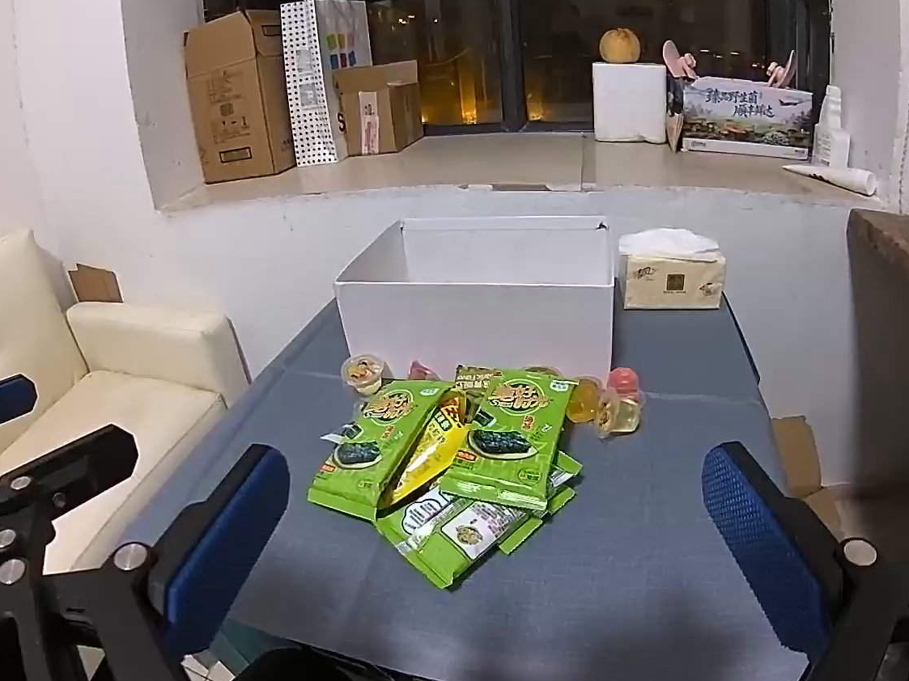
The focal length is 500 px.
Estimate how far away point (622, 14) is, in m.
1.07
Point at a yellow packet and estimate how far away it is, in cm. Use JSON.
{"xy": [439, 441], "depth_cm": 40.0}
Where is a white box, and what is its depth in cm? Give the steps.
Location: (489, 291)
Edges: (337, 297), (613, 298)
Size in the image = √((613 - 337)² + (298 - 297)²) = 276 px
Physical size ≈ 28.0 cm
Depth = focal length × physical size / size in the image = 500 × 28.0 / 276 = 50.7 cm
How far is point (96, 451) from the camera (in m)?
0.12
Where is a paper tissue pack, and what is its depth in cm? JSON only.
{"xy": [673, 266], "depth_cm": 60.7}
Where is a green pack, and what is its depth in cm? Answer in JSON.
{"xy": [376, 441], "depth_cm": 40.2}
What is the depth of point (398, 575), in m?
0.33
